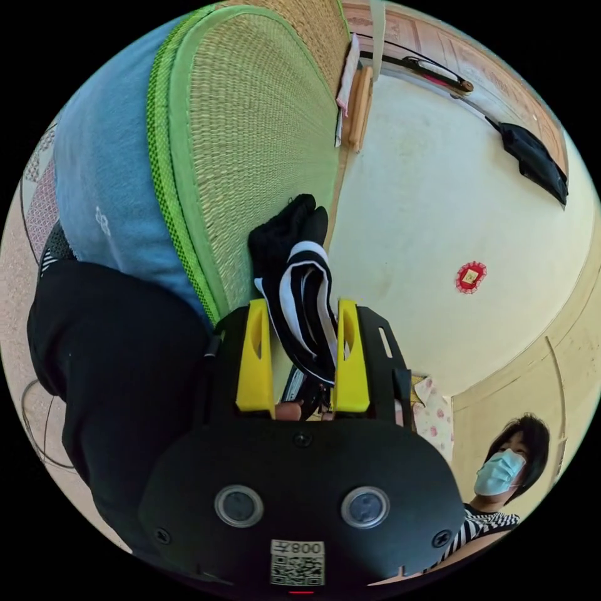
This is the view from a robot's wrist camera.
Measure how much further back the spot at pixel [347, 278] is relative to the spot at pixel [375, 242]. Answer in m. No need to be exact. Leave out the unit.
0.3

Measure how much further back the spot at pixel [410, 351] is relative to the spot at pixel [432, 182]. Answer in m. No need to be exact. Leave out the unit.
1.2

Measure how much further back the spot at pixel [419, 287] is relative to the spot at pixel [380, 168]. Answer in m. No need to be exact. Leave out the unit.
0.5

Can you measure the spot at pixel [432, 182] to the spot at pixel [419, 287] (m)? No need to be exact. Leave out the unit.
0.9

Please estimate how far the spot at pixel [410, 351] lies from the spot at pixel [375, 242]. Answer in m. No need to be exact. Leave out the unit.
1.6

